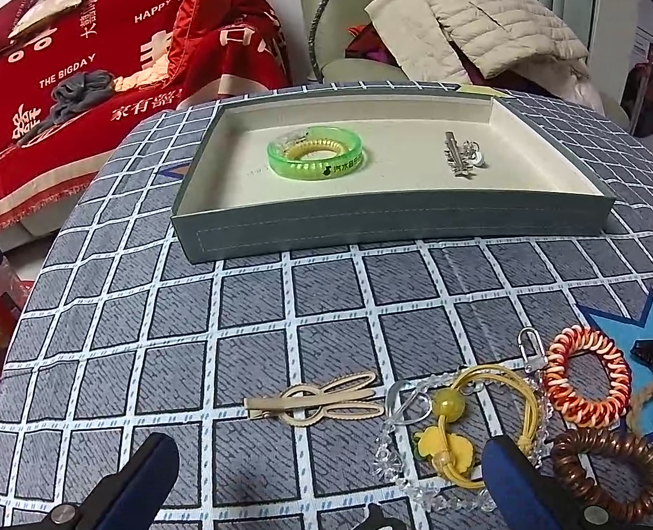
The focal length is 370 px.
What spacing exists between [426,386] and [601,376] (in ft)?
0.313

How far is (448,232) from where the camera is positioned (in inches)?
8.37

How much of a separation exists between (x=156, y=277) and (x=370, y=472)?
163mm

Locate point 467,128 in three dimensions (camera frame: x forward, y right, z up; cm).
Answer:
(35.2, 14.6, 15.1)

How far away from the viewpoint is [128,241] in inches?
9.35

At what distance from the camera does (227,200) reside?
257 millimetres

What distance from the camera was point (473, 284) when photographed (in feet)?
0.609

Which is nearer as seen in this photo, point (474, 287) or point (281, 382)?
point (281, 382)

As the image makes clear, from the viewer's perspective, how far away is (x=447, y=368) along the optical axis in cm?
15.0

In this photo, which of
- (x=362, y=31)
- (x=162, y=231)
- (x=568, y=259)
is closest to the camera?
(x=568, y=259)

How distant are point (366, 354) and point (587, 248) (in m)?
0.181

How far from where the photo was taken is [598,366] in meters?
0.143

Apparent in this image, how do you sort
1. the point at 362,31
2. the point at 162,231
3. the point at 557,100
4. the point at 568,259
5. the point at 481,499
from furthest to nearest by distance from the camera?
the point at 362,31, the point at 557,100, the point at 162,231, the point at 568,259, the point at 481,499

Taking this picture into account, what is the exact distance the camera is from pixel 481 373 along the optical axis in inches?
5.61

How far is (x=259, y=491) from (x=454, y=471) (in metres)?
0.073

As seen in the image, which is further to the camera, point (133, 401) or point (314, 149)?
point (314, 149)

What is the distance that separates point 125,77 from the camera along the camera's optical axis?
1195mm

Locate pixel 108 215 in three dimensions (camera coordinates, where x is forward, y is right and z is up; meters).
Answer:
(0.266, -0.180, 0.049)

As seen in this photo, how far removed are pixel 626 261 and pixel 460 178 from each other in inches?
5.60

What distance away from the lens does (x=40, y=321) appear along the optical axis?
188mm

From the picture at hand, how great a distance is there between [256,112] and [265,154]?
0.074 m

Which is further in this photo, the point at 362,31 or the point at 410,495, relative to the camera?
the point at 362,31

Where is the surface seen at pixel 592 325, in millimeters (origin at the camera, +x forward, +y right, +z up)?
(162, 147, -26)
